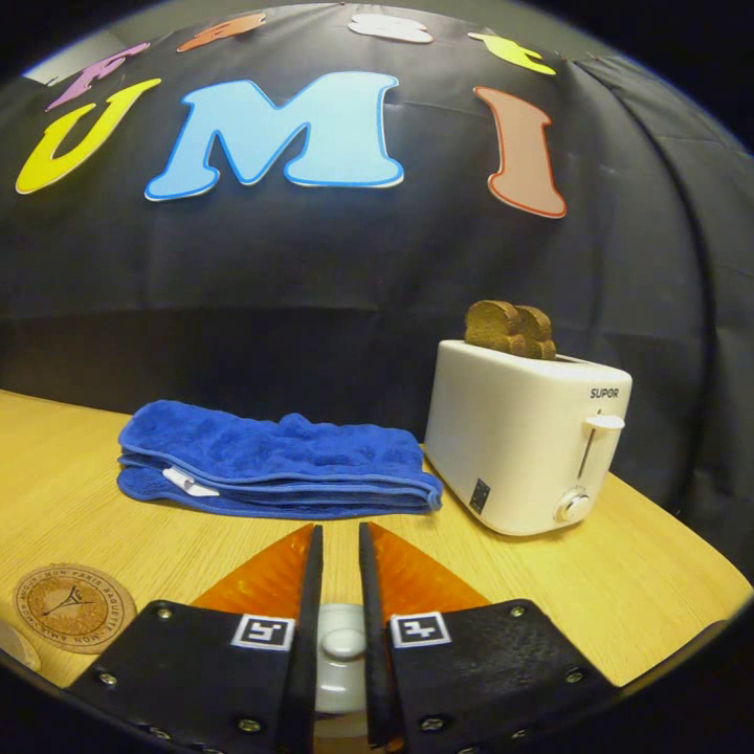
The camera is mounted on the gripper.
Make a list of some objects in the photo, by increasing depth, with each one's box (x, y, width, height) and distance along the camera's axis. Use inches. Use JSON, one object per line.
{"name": "white toaster", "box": [424, 340, 207, 196], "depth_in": 8.3}
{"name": "brown bread slice", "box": [515, 306, 41, 54], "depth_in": 10.9}
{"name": "brown bread slice", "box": [464, 300, 63, 56], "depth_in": 11.8}
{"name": "blue towel", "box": [117, 400, 325, 119], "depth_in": 12.0}

